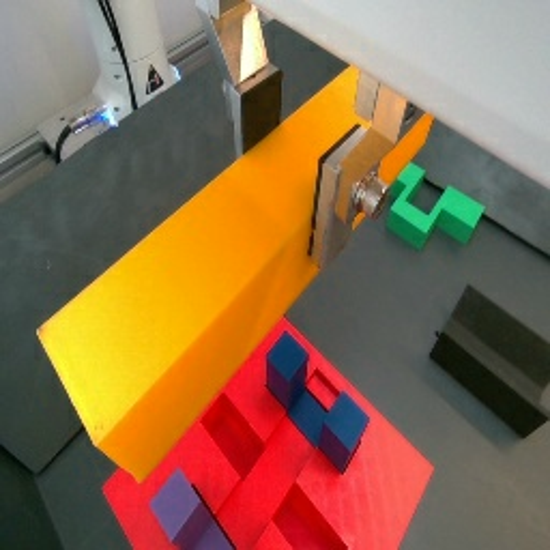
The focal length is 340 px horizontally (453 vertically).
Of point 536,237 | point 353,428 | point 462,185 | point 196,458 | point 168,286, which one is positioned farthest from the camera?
point 462,185

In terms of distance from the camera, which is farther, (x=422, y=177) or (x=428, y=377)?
(x=422, y=177)

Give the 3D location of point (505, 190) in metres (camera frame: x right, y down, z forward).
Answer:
(0.377, -0.104, 0.528)

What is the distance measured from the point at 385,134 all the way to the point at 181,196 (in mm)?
389

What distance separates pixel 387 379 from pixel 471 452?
0.11 m

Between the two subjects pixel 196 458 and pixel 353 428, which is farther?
pixel 196 458

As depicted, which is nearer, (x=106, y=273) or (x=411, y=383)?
(x=106, y=273)

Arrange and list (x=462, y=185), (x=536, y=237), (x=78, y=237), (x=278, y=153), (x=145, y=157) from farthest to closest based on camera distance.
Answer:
1. (x=462, y=185)
2. (x=536, y=237)
3. (x=145, y=157)
4. (x=78, y=237)
5. (x=278, y=153)

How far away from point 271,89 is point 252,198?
4.0 centimetres

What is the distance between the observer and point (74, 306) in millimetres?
118

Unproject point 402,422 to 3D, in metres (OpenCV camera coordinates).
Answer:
(0.160, 0.130, 0.399)

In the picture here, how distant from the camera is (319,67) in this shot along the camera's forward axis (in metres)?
0.60

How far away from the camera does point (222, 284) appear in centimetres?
12.3

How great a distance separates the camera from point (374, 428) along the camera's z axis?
344 mm

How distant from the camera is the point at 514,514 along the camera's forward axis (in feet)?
1.15

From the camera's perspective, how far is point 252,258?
0.423ft

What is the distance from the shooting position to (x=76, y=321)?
11.5cm

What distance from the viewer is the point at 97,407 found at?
10.3cm

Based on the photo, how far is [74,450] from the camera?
0.40 meters

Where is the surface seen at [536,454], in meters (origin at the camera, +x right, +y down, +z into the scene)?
(0.303, 0.150, 0.378)

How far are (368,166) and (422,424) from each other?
0.36 metres

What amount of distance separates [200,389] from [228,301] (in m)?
0.03

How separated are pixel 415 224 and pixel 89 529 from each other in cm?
51.3
